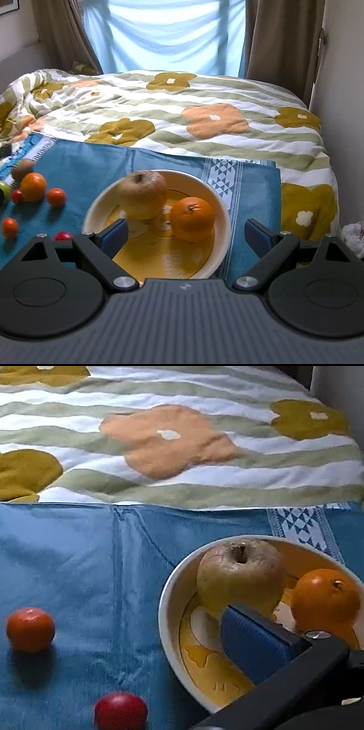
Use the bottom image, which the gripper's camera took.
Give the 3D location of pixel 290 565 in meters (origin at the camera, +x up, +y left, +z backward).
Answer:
(-0.018, -0.105, -0.425)

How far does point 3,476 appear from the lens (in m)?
0.784

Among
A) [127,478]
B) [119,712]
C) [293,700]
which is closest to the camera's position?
[293,700]

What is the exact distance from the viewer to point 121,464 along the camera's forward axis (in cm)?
86.4

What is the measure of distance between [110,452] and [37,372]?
17.19 inches

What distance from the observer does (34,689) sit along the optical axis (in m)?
0.310

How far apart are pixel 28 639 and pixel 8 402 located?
0.853m

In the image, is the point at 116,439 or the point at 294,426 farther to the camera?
the point at 294,426

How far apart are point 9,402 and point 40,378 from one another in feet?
0.484

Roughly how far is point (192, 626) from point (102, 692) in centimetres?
9.4

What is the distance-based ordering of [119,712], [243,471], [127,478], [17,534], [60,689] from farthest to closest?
1. [243,471]
2. [127,478]
3. [17,534]
4. [60,689]
5. [119,712]

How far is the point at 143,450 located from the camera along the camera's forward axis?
90.8 centimetres

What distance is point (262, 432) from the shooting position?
1.040 m

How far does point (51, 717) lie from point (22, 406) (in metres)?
0.868

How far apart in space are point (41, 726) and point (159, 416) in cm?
83.9

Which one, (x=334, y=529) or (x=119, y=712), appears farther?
(x=334, y=529)

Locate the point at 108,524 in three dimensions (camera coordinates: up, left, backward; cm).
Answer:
(2.4, 7.4, -45.4)

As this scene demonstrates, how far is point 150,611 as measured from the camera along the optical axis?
0.381 metres

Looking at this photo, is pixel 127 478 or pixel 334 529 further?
pixel 127 478

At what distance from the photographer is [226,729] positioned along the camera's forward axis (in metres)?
0.070

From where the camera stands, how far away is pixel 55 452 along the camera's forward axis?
0.853m

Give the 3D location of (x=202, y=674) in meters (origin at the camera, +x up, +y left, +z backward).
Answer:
(-0.097, -0.019, -0.340)

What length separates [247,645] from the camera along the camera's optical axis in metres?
0.132
